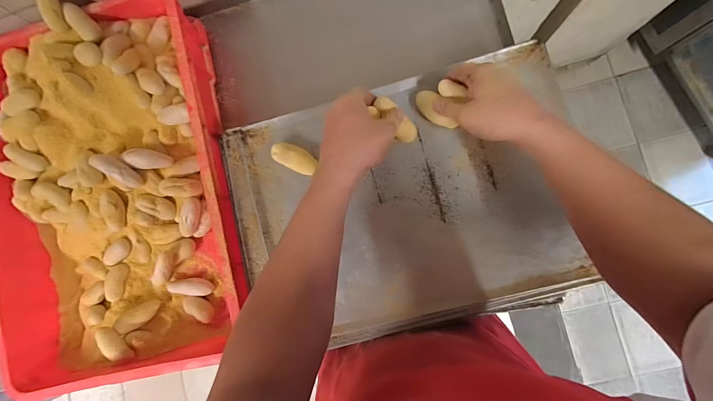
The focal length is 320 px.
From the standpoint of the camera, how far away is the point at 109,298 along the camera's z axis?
572 mm

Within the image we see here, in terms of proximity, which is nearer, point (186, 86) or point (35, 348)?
point (186, 86)

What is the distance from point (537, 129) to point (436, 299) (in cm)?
25.5

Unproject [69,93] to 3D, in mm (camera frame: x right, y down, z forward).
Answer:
(-471, -177, 528)

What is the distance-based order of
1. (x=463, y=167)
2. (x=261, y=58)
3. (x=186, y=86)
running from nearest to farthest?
1. (x=463, y=167)
2. (x=186, y=86)
3. (x=261, y=58)

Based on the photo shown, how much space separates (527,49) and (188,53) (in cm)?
51.2

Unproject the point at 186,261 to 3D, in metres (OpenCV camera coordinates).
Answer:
(-0.312, 0.112, 0.589)

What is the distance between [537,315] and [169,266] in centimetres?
136.1

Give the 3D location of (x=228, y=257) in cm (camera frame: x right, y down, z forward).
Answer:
(-19.4, 8.7, 48.6)

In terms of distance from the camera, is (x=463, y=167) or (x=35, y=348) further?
(x=35, y=348)

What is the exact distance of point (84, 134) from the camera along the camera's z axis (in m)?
0.554

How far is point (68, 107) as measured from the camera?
1.741 ft

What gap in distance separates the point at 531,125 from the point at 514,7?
2.348 ft

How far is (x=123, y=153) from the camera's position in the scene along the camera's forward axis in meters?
0.522

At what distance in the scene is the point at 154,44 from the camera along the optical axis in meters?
0.574

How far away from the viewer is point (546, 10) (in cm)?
91.5

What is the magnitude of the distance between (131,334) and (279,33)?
61.5cm

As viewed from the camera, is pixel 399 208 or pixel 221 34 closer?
pixel 399 208

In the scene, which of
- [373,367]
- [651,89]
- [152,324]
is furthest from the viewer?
[651,89]

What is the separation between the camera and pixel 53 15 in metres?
0.515

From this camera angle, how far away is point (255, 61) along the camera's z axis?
2.067 feet

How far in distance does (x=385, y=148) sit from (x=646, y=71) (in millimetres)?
1659

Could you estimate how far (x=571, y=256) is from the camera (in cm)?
42.8
